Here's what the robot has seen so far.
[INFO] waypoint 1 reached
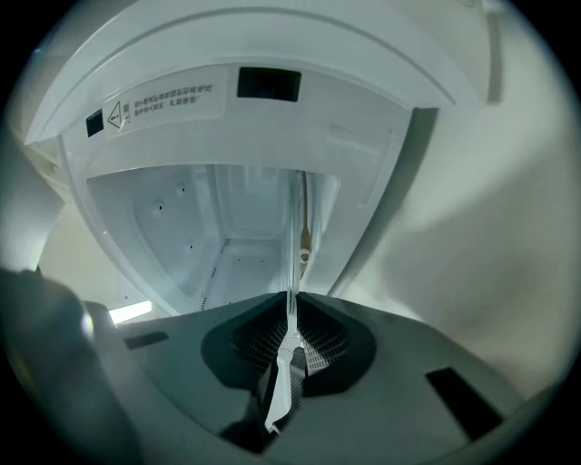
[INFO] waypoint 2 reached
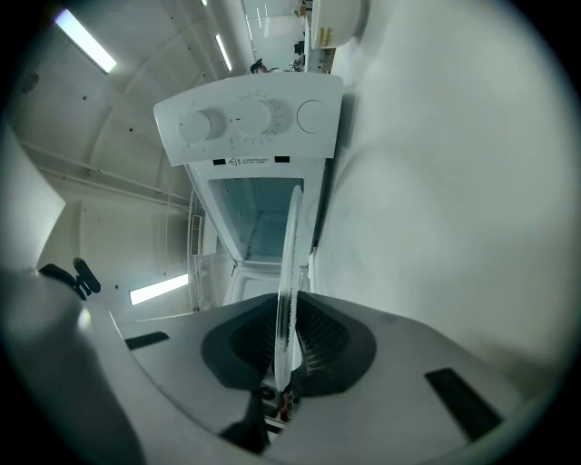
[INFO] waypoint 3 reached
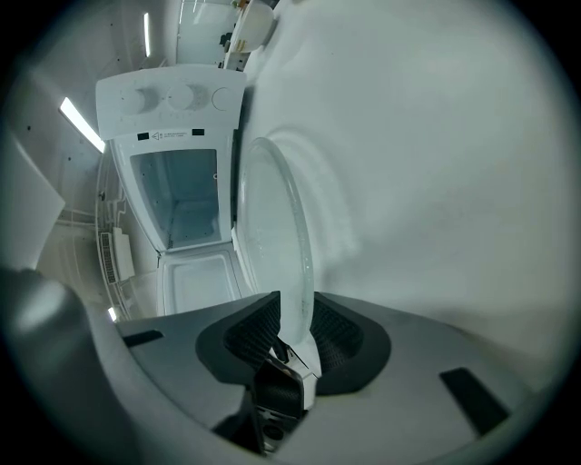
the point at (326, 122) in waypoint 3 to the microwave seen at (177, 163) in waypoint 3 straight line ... 54 centimeters.
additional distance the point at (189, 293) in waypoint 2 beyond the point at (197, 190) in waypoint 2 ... 219 centimeters.
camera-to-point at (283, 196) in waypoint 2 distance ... 54 centimeters.
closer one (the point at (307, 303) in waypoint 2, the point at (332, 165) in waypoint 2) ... The point at (307, 303) in waypoint 2.
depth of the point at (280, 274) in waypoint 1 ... 34 centimeters.
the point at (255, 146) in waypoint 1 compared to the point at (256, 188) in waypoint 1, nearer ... The point at (255, 146) in waypoint 1.
